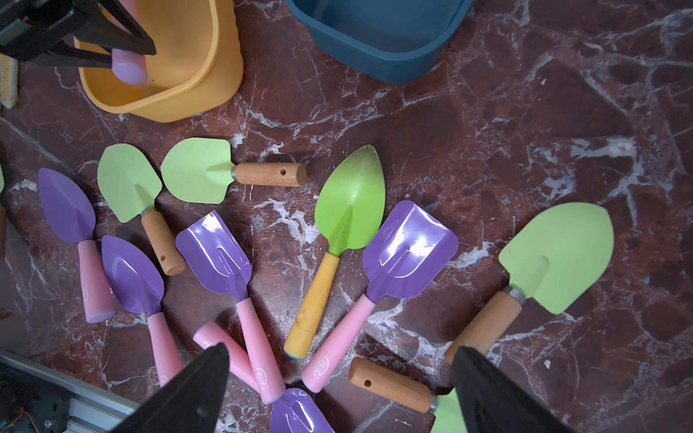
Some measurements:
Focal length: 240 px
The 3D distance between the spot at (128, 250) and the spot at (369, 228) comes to 30.2 cm.
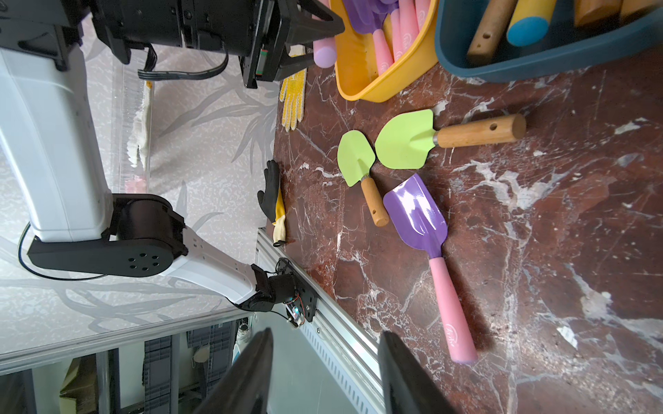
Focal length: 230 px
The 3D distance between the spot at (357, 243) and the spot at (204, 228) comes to 56.2 cm.
